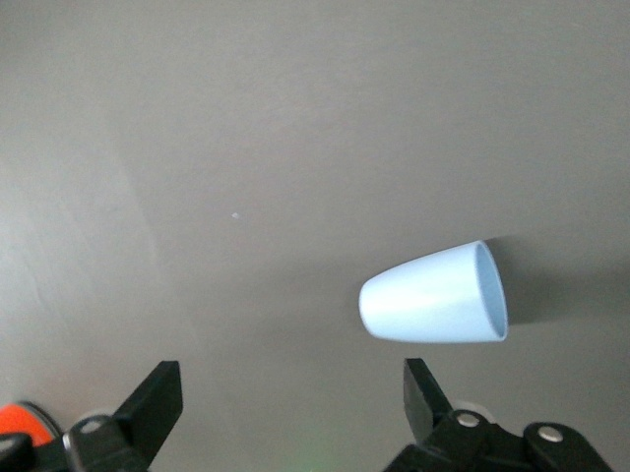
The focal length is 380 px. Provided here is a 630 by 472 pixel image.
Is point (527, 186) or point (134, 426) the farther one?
point (527, 186)

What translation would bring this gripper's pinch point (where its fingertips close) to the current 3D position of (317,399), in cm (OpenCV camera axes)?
(1.0, 12.9, 29.0)

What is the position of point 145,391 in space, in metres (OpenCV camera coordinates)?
(-0.057, 0.050, 0.125)

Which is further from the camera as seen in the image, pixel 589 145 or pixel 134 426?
pixel 589 145

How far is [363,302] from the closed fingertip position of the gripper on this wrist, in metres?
0.180

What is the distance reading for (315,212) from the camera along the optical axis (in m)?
0.383

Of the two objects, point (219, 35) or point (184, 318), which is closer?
point (219, 35)

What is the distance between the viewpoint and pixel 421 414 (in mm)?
123

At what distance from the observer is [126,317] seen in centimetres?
55.6

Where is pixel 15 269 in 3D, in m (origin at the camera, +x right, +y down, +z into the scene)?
(-0.514, 0.051, 0.642)

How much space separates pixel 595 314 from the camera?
1.008ft

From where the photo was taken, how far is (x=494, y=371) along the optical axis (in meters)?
0.356

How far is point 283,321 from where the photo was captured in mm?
440

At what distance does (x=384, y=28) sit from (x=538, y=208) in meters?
0.192

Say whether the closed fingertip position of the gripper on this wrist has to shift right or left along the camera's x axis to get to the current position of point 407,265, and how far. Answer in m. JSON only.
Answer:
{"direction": "right", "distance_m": 0.088}

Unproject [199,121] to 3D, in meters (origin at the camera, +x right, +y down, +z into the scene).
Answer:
(-0.127, -0.127, 0.406)

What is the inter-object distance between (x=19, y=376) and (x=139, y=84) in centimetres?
67.9

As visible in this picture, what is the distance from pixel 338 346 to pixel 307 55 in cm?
29.6

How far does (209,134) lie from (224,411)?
374 millimetres

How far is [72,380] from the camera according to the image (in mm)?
674

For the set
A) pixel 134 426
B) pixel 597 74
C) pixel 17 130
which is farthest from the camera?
pixel 17 130

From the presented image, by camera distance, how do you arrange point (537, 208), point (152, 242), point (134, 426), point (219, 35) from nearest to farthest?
point (134, 426) → point (537, 208) → point (219, 35) → point (152, 242)

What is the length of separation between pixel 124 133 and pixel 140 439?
424 millimetres

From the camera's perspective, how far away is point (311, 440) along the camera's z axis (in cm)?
47.8

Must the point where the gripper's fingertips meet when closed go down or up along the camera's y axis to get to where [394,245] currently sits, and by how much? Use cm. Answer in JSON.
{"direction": "up", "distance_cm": 5.7}

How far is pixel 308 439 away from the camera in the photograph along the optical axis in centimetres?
48.0

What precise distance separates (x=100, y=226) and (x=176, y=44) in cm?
27.2
